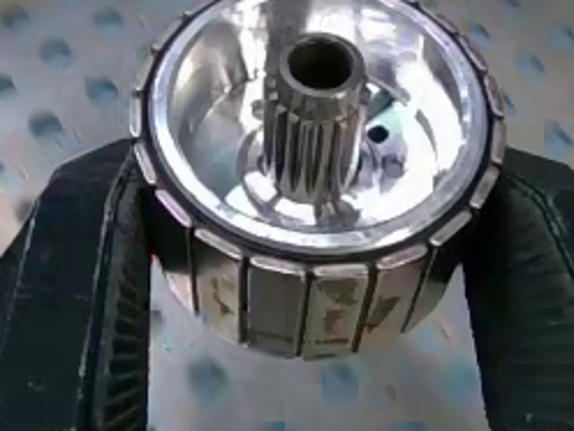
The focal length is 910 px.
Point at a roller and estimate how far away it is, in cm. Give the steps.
Location: (315, 165)
Edges: (148, 179), (504, 152)
Size in the image = √((504 - 148)² + (179 - 152)²) = 357 px
Physical size ≈ 3.3 cm
Depth = focal length · physical size / size in the image = 910 · 3.3 / 357 = 8.4 cm
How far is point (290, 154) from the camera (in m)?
0.083
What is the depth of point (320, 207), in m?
0.084
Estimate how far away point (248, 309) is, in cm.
8.4
